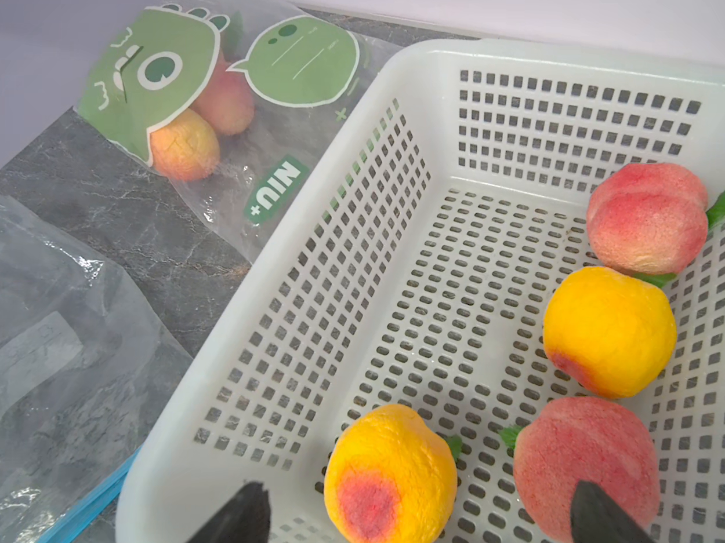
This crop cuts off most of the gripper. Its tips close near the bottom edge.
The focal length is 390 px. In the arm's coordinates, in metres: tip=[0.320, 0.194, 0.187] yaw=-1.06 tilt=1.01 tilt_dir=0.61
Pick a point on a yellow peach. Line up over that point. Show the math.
Yellow peach: at (390, 481)
Going straight down, the gripper lands at: (462, 524)
Gap right in the picture ≈ -0.031 m
Gap up in the picture ≈ 0.016 m
Picture right, in the arm's axes = (cos(yaw), sin(yaw)) = (cos(-1.06), sin(-1.06)) = (0.489, -0.872)
Picture up, in the arm's axes = (-sin(yaw), cos(yaw)) = (0.872, 0.489)
Move = gap right × picture right + gap up × picture up = -0.031 × (0.489, -0.872) + 0.016 × (0.872, 0.489) = (-0.001, 0.035) m
Target = tip + move = (0.320, 0.194) + (-0.001, 0.035) = (0.319, 0.229) m
Distance to move = √((-0.001)² + 0.035²) = 0.035 m
Lined up before the move (within 0.02 m)? 0.035 ≥ 0.02, so no
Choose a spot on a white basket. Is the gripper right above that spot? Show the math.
White basket: at (169, 430)
Going straight down, the gripper lands at: (462, 524)
Gap right in the picture ≈ -0.134 m
Gap up in the picture ≈ 0.036 m
Picture right, in the arm's axes = (cos(yaw), sin(yaw)) = (cos(-1.06), sin(-1.06)) = (0.489, -0.872)
Picture up, in the arm's axes = (-sin(yaw), cos(yaw)) = (0.872, 0.489)
Move = gap right × picture right + gap up × picture up = -0.134 × (0.489, -0.872) + 0.036 × (0.872, 0.489) = (-0.034, 0.134) m
Target = tip + move = (0.320, 0.194) + (-0.034, 0.134) = (0.286, 0.328) m
Distance to move = √((-0.034)² + 0.134²) = 0.138 m
Lined up (within 0.02 m)? 0.138 ≥ 0.02, so no
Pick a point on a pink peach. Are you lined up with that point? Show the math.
Pink peach: at (586, 466)
Going straight down, the gripper lands at: (462, 524)
Gap right in the picture ≈ 0.062 m
Gap up in the picture ≈ 0.021 m
Picture right, in the arm's axes = (cos(yaw), sin(yaw)) = (cos(-1.06), sin(-1.06)) = (0.489, -0.872)
Picture up, in the arm's axes = (-sin(yaw), cos(yaw)) = (0.872, 0.489)
Move = gap right × picture right + gap up × picture up = 0.062 × (0.489, -0.872) + 0.021 × (0.872, 0.489) = (0.049, -0.044) m
Target = tip + move = (0.320, 0.194) + (0.049, -0.044) = (0.369, 0.150) m
Distance to move = √(0.049² + (-0.044)²) = 0.066 m
Lined up (within 0.02 m)? 0.066 ≥ 0.02, so no
